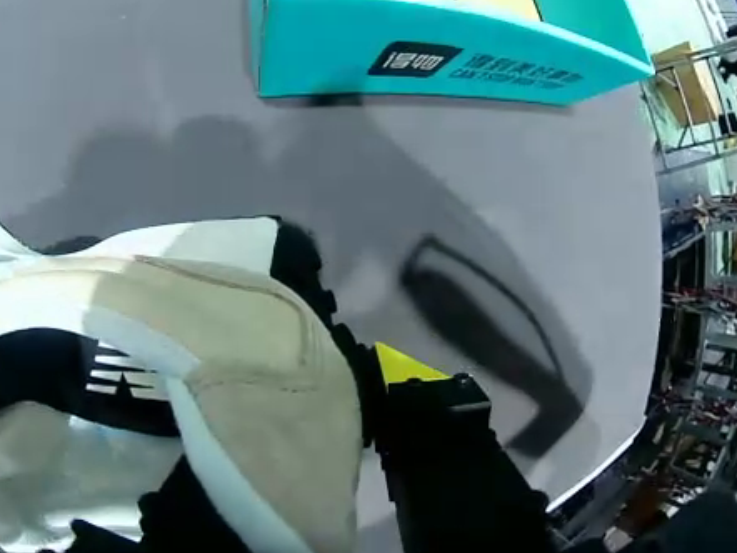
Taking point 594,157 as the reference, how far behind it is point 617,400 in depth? 83 millimetres
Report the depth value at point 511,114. 326 millimetres
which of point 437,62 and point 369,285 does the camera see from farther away point 369,285
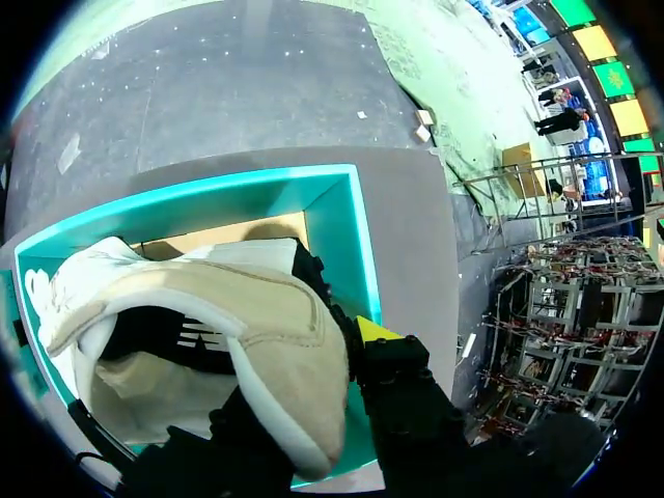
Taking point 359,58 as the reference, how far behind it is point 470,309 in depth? 299 millimetres
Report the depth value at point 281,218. 256 millimetres
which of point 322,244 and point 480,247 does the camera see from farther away point 480,247
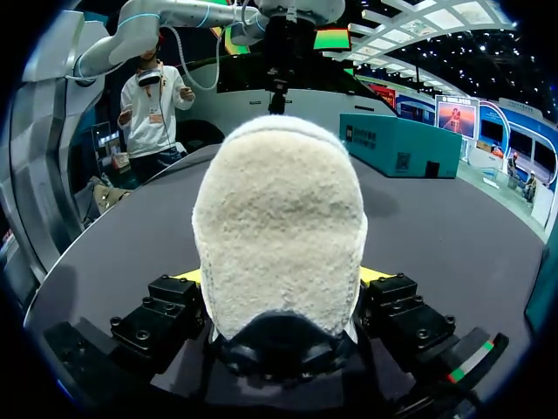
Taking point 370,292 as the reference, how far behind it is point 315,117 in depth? 2292 millimetres
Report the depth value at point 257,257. 60 millimetres
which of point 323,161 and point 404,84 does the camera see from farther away point 404,84
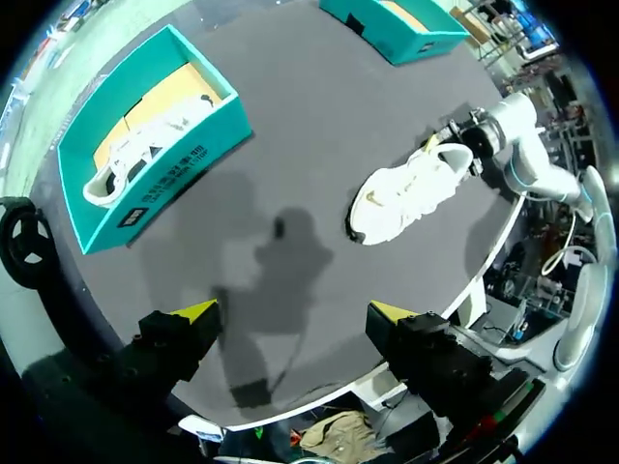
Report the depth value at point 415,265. 404 millimetres
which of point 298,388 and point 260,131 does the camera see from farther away point 298,388
